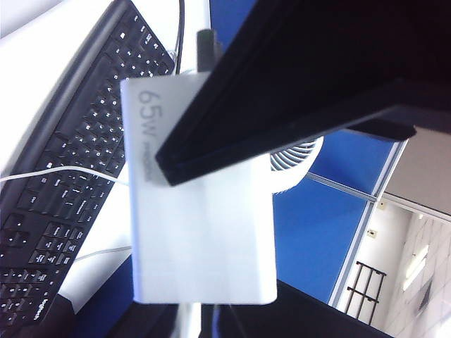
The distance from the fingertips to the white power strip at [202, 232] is 2 centimetres.
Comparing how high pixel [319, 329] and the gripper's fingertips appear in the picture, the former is lower.
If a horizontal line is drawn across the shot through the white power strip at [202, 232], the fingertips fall below it.
